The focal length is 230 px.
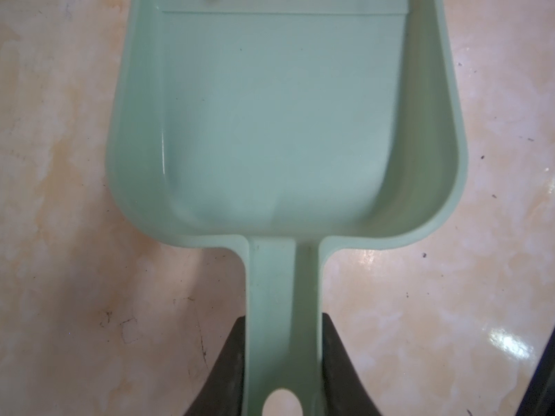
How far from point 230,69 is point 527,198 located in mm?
177

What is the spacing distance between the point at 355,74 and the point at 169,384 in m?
0.195

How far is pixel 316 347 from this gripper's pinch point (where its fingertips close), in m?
0.024

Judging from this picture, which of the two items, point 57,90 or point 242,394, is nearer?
point 242,394

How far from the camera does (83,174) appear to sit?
0.423 feet

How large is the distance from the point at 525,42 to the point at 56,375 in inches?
12.42

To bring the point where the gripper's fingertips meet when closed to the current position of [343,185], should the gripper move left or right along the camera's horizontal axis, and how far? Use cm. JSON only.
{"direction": "right", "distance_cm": 3.6}

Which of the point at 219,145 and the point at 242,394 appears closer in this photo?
the point at 242,394

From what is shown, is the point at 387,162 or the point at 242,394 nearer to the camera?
the point at 242,394

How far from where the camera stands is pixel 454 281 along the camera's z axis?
5.24 inches

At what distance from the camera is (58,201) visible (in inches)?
5.14

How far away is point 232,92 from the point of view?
0.408 ft

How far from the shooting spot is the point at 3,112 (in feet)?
0.414

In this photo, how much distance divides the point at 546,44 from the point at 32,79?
0.278 meters

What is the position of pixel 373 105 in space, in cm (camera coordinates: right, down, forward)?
(5.1, -5.1, 12.2)

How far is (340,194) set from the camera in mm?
123

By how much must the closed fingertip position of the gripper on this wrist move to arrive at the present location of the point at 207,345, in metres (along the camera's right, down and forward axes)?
(-0.040, 0.027, 0.041)

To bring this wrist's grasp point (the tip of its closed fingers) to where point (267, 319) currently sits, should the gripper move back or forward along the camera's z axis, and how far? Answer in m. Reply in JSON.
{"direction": "back", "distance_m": 0.018}

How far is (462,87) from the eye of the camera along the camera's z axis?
4.85 inches

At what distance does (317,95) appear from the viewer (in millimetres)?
123

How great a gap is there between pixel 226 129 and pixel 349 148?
6.7 centimetres

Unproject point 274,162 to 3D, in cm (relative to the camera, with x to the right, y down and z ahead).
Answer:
(-0.1, -2.3, 12.4)

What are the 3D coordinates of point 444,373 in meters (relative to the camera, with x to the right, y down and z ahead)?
(0.097, 0.090, 0.138)

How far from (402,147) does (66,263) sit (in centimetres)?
19.4

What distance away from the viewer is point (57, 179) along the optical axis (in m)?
0.129
